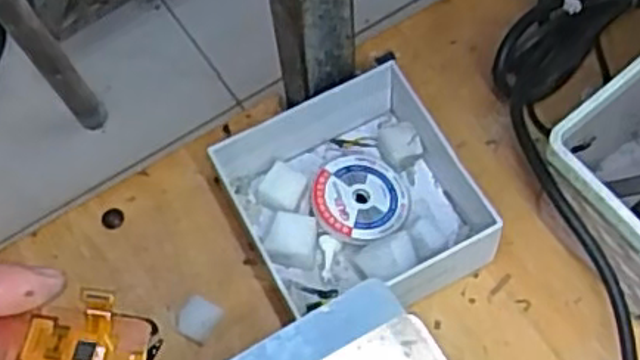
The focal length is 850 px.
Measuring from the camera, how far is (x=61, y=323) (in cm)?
24.8

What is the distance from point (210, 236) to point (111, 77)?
0.987 meters

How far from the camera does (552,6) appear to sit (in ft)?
1.382

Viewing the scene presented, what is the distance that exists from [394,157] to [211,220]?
0.099 meters

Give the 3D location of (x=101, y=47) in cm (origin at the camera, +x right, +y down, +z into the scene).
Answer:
(-34.4, -20.8, 135.3)

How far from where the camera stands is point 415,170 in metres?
0.431

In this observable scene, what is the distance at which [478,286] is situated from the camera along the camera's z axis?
1.335 feet

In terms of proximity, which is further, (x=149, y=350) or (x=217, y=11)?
(x=217, y=11)

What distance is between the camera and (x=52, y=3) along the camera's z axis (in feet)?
3.635

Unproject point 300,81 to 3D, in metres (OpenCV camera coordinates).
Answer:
(-0.010, -0.049, 0.422)

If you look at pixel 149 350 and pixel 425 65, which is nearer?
pixel 149 350

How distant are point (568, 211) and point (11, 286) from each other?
0.768 ft

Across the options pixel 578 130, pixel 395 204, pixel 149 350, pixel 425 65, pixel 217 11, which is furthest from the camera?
pixel 217 11

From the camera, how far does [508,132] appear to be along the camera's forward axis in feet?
1.441

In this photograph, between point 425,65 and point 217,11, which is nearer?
point 425,65

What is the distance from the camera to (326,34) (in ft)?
1.285

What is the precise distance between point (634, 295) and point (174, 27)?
1097mm

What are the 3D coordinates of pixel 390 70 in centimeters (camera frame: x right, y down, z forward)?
(3.5, -5.4, 41.6)

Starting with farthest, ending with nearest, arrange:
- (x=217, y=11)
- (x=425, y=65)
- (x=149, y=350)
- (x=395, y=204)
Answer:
(x=217, y=11), (x=425, y=65), (x=395, y=204), (x=149, y=350)

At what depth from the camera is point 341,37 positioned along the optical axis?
40.0cm

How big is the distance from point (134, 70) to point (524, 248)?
41.12 inches

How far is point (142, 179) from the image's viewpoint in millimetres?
450

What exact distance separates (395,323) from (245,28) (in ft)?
4.058
